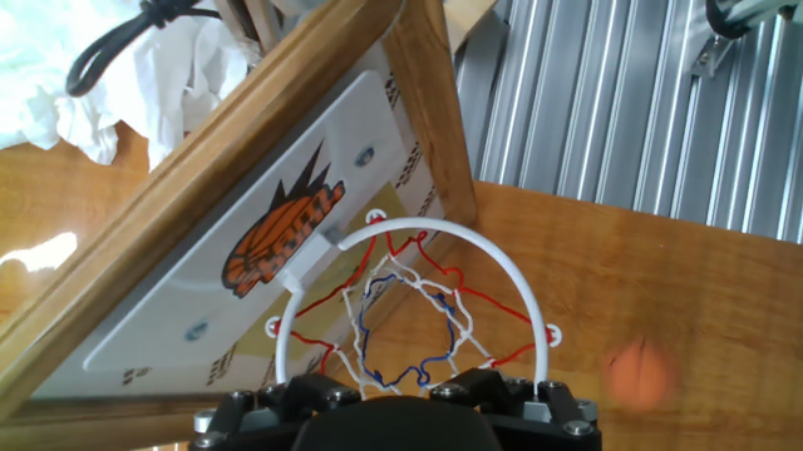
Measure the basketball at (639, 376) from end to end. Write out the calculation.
Actual span ≈ 6.6 cm
Edge pixels: (611, 395), (667, 359)
Span in the image = √((667 - 611)² + (395 - 359)²) = 67 px
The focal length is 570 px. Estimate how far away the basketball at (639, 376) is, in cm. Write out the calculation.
Distance from the camera = focal length × actual span / span in the image = 570 × 6.6 / 67 = 56.1 cm
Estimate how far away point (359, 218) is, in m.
0.338
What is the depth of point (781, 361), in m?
0.574
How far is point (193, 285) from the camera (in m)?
0.235
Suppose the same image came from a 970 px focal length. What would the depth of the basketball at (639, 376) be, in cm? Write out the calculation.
Distance from the camera = focal length × actual span / span in the image = 970 × 6.6 / 67 = 95.6 cm
